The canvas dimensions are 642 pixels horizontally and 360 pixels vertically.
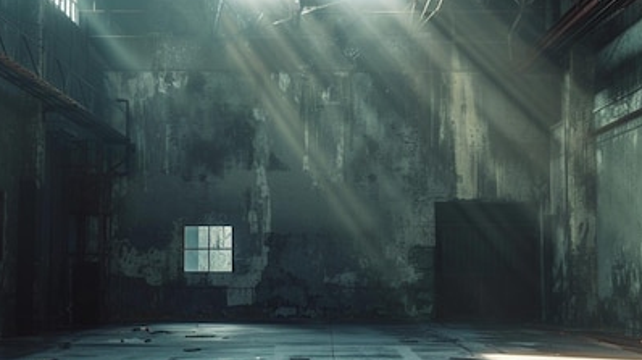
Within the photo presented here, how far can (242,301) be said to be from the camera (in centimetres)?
1926

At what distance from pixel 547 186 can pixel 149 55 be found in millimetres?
10017

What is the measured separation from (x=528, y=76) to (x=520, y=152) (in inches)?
70.8

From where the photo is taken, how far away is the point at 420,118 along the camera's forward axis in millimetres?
19725

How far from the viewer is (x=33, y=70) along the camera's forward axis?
50.7 ft

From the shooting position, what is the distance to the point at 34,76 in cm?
1304

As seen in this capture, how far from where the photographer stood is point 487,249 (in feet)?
64.8

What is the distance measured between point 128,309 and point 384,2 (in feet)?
31.1

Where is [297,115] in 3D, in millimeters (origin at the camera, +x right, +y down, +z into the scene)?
(-559, -1545, 19724)

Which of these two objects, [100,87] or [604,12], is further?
[100,87]

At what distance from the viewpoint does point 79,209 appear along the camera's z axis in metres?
18.7

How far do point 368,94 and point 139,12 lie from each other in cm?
578

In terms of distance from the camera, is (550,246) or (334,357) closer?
(334,357)

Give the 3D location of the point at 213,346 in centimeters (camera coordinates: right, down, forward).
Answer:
(-169, 263, 1292)

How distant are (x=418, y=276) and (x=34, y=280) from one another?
28.3ft

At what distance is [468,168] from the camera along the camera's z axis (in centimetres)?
1957

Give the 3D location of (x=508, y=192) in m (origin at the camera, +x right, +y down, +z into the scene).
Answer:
(4.48, 0.31, 19.50)

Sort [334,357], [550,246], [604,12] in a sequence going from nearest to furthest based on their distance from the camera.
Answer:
[334,357]
[604,12]
[550,246]

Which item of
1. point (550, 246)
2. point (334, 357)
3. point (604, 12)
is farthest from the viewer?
point (550, 246)

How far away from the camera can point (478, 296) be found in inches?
775

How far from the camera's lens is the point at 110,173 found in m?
19.5

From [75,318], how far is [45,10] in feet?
21.9
